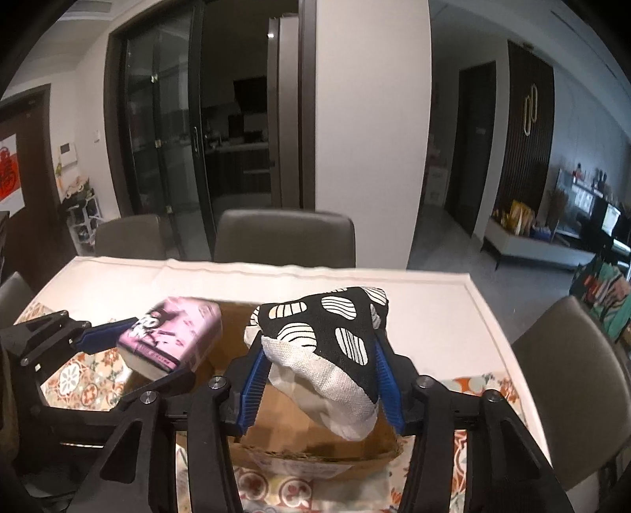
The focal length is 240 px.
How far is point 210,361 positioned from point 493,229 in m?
2.43

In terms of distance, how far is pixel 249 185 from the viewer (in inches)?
123.55

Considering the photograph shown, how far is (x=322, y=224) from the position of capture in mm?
565

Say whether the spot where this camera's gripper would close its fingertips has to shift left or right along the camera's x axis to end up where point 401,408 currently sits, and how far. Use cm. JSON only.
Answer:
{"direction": "right", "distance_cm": 2.7}

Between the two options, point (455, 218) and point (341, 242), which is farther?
point (455, 218)

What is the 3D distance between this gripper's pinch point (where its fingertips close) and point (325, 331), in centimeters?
2.0

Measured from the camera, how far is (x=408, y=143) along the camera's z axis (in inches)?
41.79

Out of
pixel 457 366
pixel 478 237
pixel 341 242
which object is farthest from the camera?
pixel 478 237

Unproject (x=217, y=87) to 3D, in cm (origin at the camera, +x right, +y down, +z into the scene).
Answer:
(-143.8, -260.9, 248.0)

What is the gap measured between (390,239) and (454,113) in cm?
258.2

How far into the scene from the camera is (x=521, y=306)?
4.689ft

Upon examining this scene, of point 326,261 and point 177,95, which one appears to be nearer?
point 326,261

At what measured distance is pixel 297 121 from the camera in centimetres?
113.3

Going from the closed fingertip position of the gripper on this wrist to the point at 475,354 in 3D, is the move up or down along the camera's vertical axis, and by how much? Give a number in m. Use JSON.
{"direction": "down", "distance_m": 0.109}

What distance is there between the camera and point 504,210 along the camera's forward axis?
1.81 m

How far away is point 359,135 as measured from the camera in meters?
1.07

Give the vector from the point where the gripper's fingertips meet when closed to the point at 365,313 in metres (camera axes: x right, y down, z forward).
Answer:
(0.023, -0.014, -0.004)

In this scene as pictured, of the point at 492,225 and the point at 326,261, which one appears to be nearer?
the point at 326,261

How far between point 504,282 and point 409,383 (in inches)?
89.57

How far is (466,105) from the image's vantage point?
2.08m

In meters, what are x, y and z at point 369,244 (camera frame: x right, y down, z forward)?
(0.300, -0.161, 1.429)

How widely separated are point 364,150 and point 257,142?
2359 millimetres

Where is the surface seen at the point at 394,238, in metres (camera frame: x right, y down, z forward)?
(0.447, -0.200, 1.387)

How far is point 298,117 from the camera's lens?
1114 mm

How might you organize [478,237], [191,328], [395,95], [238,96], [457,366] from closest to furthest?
[191,328]
[457,366]
[395,95]
[478,237]
[238,96]
